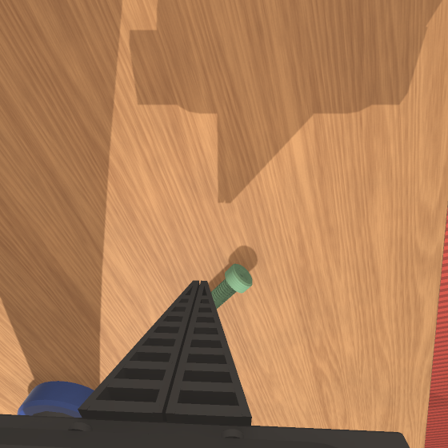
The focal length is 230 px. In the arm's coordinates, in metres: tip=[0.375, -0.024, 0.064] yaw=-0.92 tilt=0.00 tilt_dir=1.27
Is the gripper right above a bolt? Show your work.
Bolt: pixel (232, 284)
Going straight down, the gripper lands at: (207, 245)
Gap right in the image: about 0.017 m
Gap up in the image: about -0.017 m
Image right, in the arm's axes = (cos(yaw), sin(yaw)) = (cos(-0.92), sin(-0.92)) = (0.606, -0.796)
Image up, in the arm's axes = (-sin(yaw), cos(yaw)) = (0.796, 0.606)
Move = gap right * image right + gap up * image up = 0.017 * (0.606, -0.796) + (-0.017) * (0.796, 0.606) = (-0.003, -0.024) m
New position = tip + move = (0.375, -0.024) + (-0.003, -0.024) = (0.372, -0.048) m
Distance to move = sqrt((-0.003)^2 + (-0.024)^2) = 0.024 m
Lined up (within 0.02 m)? 0.024 >= 0.02, so no
